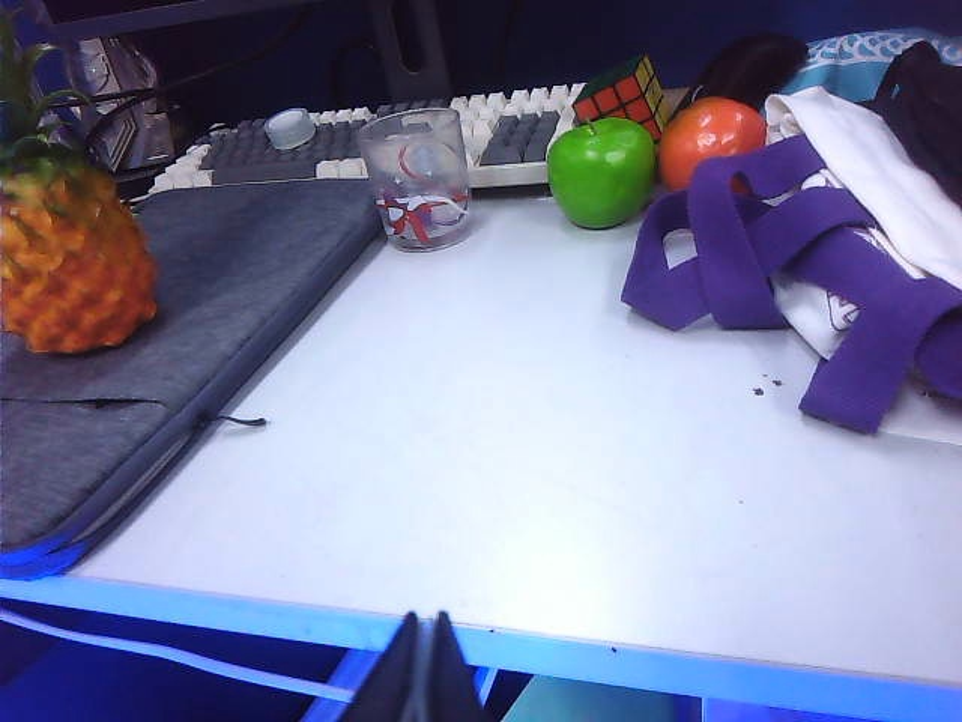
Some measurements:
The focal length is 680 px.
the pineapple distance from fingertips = 15.9 inches
